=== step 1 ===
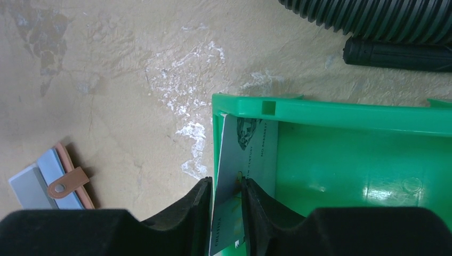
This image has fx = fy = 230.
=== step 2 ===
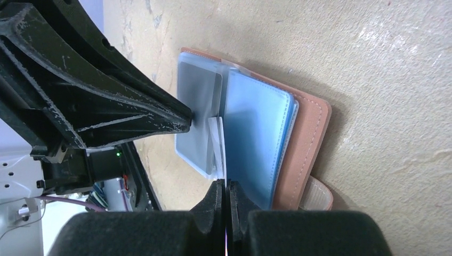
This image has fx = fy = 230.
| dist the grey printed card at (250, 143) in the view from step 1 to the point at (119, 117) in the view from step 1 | 18 cm |
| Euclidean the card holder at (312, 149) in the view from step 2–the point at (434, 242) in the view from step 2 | 6 cm |
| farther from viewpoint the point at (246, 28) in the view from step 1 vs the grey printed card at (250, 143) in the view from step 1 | the point at (246, 28) in the view from step 1 |
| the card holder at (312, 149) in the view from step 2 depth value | 11 cm |
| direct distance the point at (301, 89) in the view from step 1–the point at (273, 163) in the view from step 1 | 6 cm |
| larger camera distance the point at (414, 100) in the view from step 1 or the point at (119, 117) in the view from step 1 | the point at (119, 117) in the view from step 1 |
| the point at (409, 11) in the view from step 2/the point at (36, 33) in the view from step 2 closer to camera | the point at (409, 11) in the view from step 2 |
